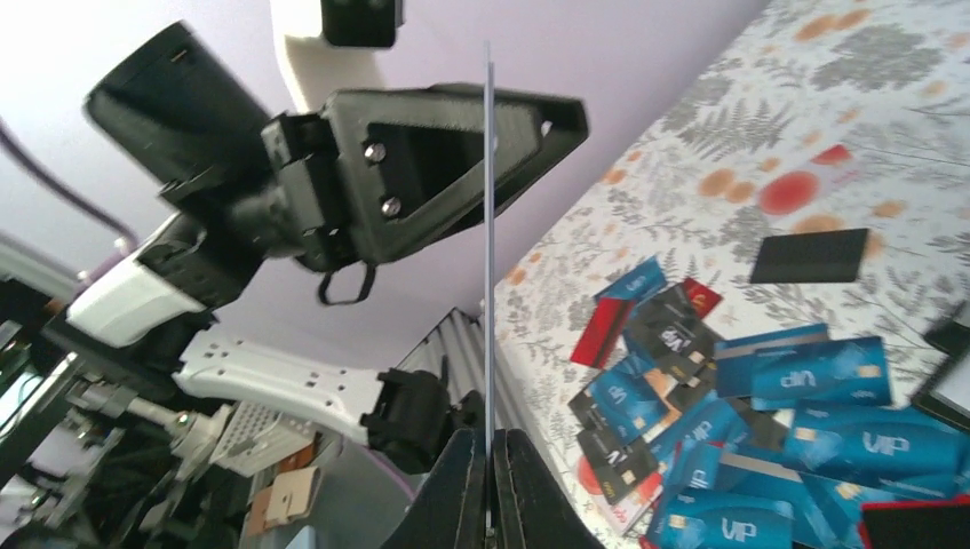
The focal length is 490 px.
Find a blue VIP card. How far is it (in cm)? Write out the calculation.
Pixel: (823, 371)
Endpoints: (817, 342), (821, 401)
Size in the image = √((821 − 817)² + (401 − 342)²) = 59 px
Actual size ≈ 4.5 cm
Depth = focal length × actual size / size in the image = 490 × 4.5 / 59 = 37.4 cm
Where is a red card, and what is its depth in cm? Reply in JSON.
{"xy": [705, 297], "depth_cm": 47.0}
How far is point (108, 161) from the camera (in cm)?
59.7
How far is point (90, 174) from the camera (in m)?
0.599
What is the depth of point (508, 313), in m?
0.702
